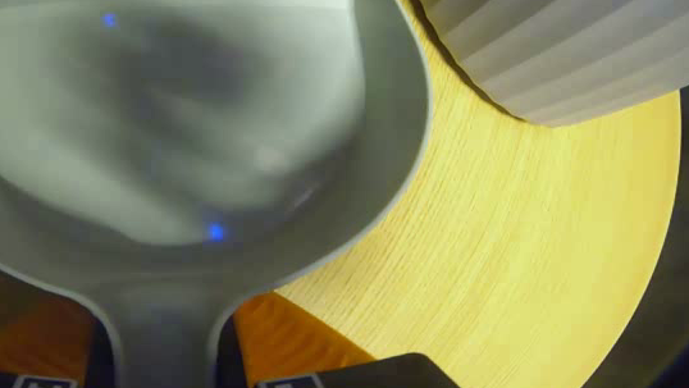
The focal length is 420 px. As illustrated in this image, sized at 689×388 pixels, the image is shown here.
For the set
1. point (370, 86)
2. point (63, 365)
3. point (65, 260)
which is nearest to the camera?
point (63, 365)

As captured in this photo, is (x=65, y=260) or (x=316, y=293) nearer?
(x=65, y=260)

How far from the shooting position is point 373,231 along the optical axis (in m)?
0.20

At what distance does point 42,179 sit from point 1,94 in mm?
50

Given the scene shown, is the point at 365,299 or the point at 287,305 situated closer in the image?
the point at 287,305

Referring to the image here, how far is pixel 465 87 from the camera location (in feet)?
0.77

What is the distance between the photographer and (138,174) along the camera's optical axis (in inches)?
5.95

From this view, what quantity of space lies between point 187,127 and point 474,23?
15.9 centimetres

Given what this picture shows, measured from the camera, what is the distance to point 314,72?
175 millimetres

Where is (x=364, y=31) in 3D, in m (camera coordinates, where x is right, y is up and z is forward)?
(0.013, 0.081, 0.177)

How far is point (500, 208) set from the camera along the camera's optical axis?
0.24m

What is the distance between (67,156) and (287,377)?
0.430 ft

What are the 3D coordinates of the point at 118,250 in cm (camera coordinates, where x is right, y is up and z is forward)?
(-8.5, -2.9, 14.4)

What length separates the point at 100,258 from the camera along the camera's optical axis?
5.35 inches

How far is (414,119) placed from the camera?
15.3cm

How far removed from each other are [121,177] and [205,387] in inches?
4.05

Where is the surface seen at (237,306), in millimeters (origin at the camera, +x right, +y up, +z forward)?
(-29, -40, 121)

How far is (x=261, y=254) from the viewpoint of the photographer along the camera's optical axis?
0.15m

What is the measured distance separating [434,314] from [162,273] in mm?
147

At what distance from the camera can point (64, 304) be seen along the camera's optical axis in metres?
0.11

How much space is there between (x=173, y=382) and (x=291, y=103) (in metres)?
0.13

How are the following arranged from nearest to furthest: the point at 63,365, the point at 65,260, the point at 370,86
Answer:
the point at 63,365 < the point at 65,260 < the point at 370,86
